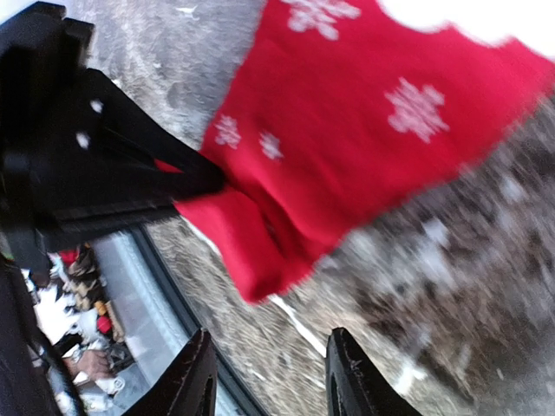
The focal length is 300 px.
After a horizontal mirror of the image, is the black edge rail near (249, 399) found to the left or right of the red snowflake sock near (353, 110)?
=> Right
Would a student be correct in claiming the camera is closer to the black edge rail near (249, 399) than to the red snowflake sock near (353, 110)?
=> No
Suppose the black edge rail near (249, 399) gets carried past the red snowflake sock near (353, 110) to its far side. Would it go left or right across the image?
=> Right
